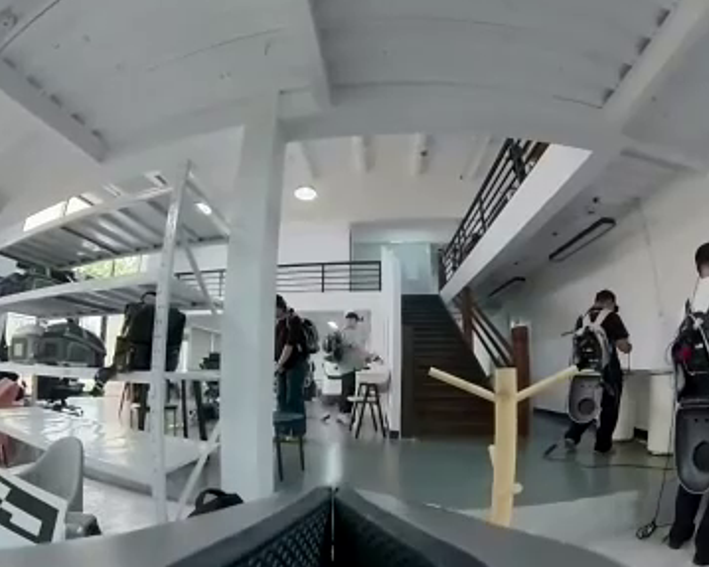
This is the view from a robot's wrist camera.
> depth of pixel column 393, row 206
It's 686cm away.
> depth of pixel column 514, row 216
It's 342cm away.
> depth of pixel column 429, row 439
It's 293cm away.
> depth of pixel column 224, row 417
It's 135cm away.
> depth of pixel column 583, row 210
It's 314cm away.
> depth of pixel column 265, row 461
It's 138cm away.
